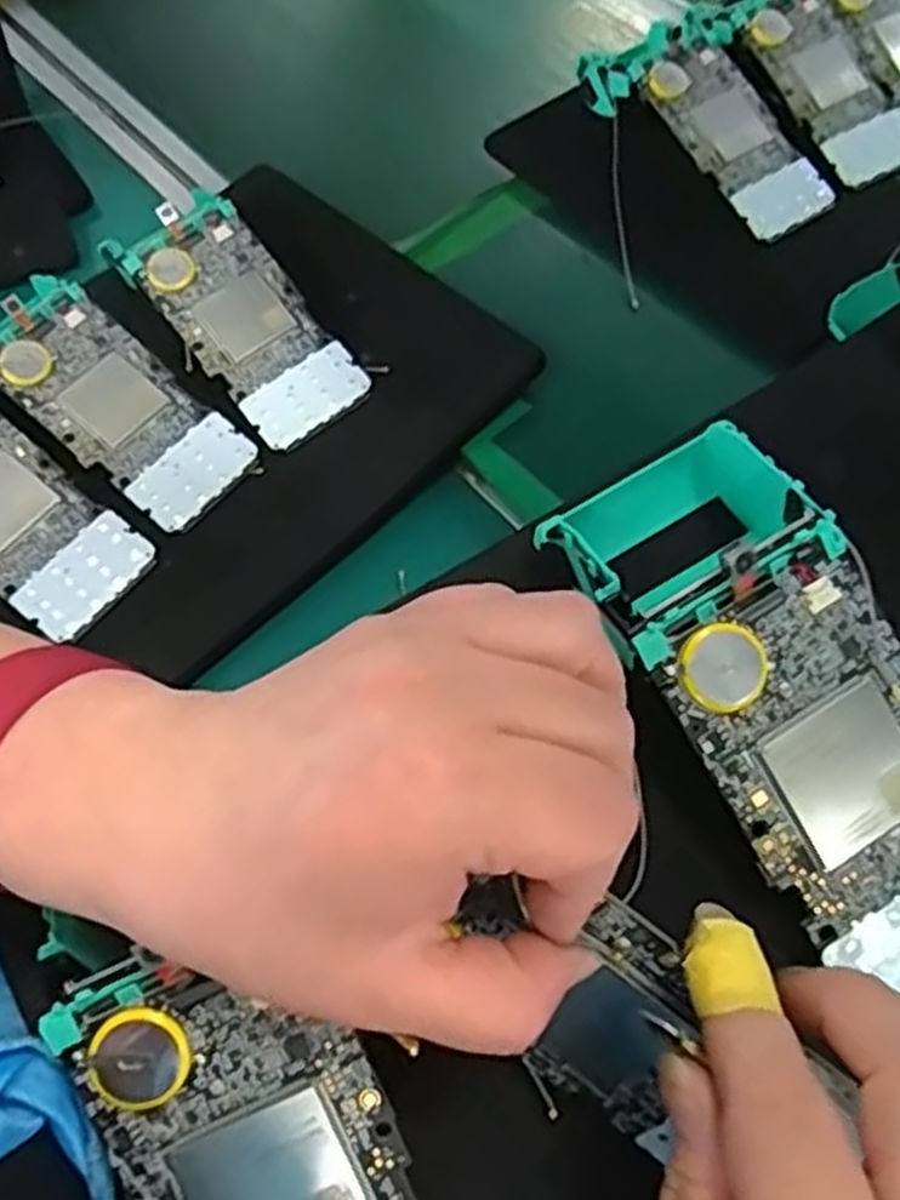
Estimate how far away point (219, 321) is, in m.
0.51
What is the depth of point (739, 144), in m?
0.58
